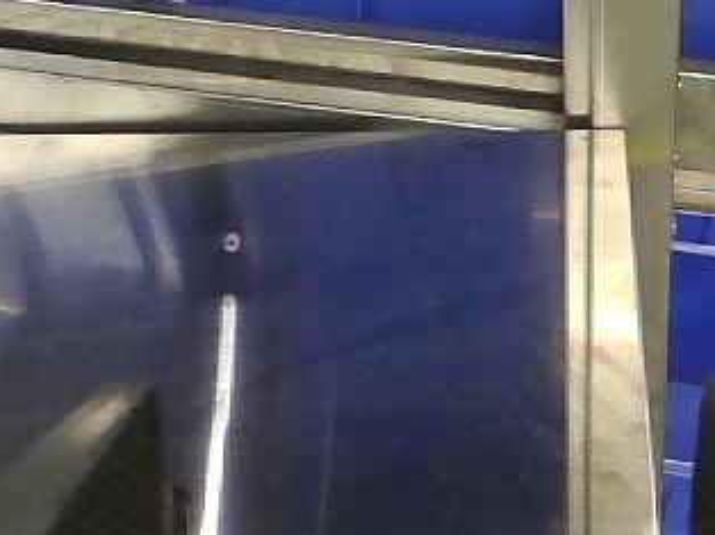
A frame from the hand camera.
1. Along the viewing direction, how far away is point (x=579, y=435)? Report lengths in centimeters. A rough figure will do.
45 centimeters
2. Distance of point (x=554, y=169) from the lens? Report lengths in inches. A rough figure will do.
24 inches
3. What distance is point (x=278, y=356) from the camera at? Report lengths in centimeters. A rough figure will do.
51 centimeters
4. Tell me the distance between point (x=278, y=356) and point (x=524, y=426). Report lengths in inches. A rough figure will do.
5 inches
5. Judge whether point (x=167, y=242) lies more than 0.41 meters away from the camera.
yes
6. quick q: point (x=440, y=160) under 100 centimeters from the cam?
yes
